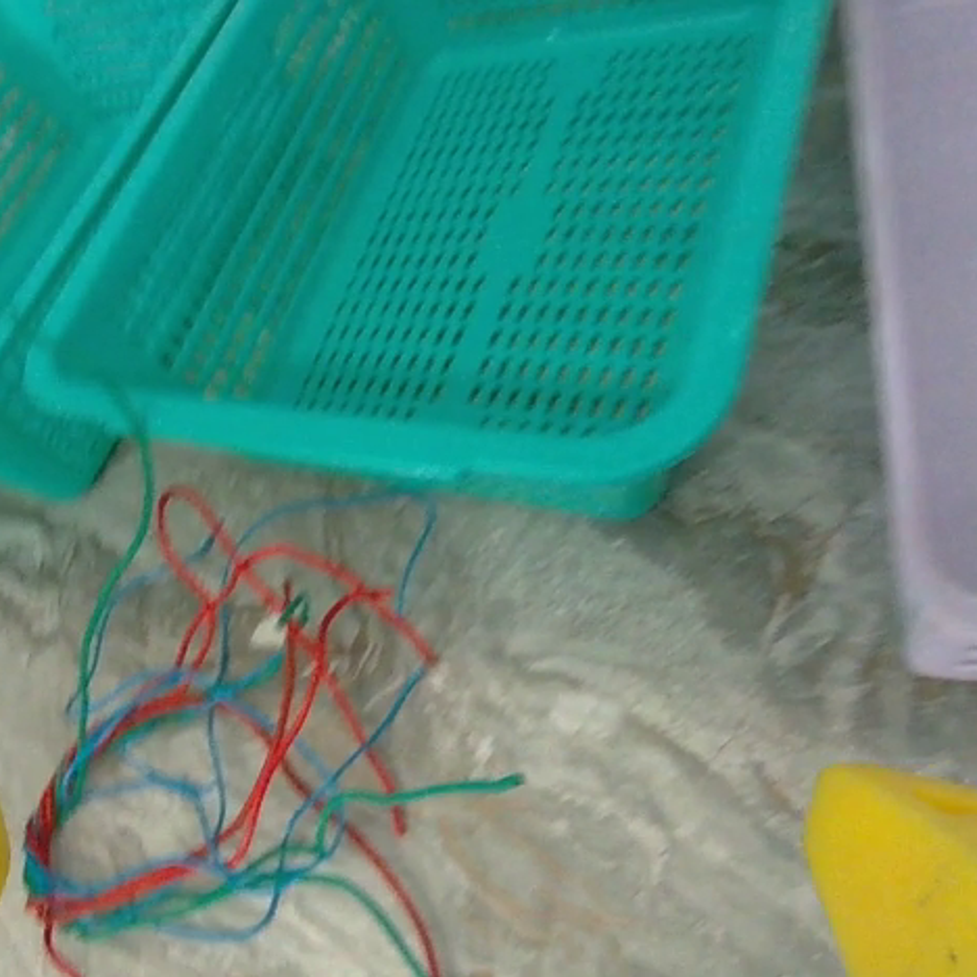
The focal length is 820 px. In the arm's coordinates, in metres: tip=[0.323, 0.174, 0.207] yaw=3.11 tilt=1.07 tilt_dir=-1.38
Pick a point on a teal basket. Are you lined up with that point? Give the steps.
Teal basket: at (424, 241)
Going straight down, the gripper lands at: (654, 943)
Error right in the image ≈ -0.052 m
Error up in the image ≈ 0.316 m
Image right, in the arm's axes = (cos(yaw), sin(yaw)) = (cos(3.11), sin(3.11)) = (-1.000, 0.032)
Image up, in the arm's axes = (-sin(yaw), cos(yaw)) = (-0.032, -1.000)
Move = error right × image right + error up × image up = -0.052 × (-1.000, 0.032) + 0.316 × (-0.032, -1.000) = (0.042, -0.318) m
New position = tip + move = (0.323, 0.174) + (0.042, -0.318) = (0.365, -0.144) m
Length of the move = √(0.042² + (-0.318)²) = 0.321 m
Lined up (within 0.02 m)? 0.321 ≥ 0.02, so no
